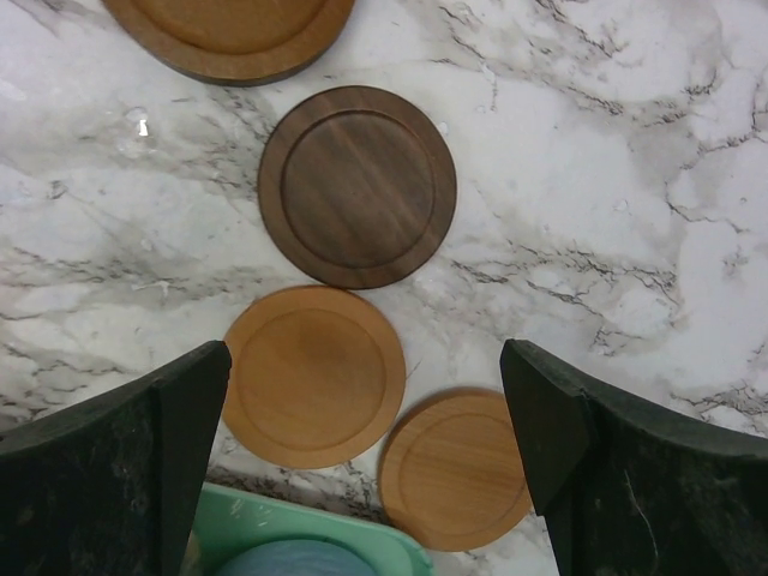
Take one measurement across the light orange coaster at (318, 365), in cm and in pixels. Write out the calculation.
Actual size: about 8.8 cm
Opposite edges: (312, 466), (317, 286)
Apparent size = sqrt((317 - 312)^2 + (466 - 286)^2) = 180 px
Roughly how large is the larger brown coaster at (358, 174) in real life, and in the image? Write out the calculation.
Actual size: about 8.8 cm
Opposite edges: (301, 104), (412, 271)
Apparent size = sqrt((412 - 301)^2 + (271 - 104)^2) = 201 px
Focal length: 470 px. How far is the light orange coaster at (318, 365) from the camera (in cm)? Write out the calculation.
Distance = focal length * actual size / apparent size = 470 * 8.8 / 180 = 23.0 cm
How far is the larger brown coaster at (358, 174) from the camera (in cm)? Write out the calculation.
Distance = focal length * actual size / apparent size = 470 * 8.8 / 201 = 20.6 cm
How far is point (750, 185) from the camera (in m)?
0.25
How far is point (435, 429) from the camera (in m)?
0.24
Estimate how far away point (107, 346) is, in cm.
21.1
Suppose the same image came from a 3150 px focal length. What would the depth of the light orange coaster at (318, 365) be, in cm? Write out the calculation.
Distance = focal length * actual size / apparent size = 3150 * 8.8 / 180 = 154.0 cm
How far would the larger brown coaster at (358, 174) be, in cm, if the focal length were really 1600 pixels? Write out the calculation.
Distance = focal length * actual size / apparent size = 1600 * 8.8 / 201 = 70.0 cm
